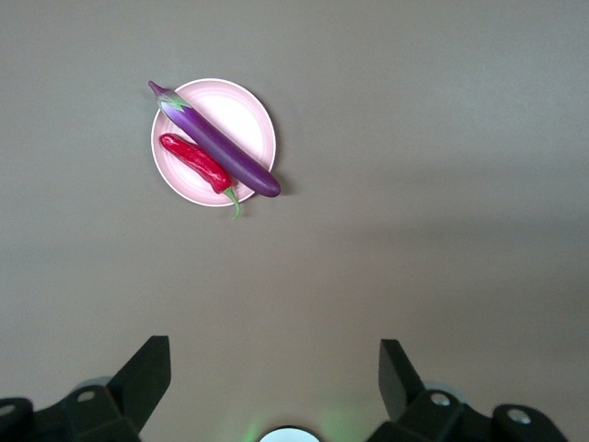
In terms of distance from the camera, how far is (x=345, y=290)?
0.642 m

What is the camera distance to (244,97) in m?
0.554

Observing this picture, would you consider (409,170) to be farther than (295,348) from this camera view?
No

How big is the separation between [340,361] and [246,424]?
238 mm

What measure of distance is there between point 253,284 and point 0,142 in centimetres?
49.1

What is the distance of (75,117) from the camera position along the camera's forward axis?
1.922ft

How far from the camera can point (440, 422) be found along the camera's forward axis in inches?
3.76

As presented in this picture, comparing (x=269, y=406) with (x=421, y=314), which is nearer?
(x=421, y=314)

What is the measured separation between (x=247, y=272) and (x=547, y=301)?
54.1 cm

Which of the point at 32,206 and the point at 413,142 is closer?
the point at 413,142

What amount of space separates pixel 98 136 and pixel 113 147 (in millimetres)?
30

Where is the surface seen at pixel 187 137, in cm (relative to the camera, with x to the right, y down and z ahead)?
(-17.9, -14.2, 57.9)

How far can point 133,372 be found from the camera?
0.121m

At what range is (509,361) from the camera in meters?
0.664

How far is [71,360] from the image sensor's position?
0.694m

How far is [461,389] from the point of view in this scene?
681 mm

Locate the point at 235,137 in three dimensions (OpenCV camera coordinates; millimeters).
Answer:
(-101, -142, 581)
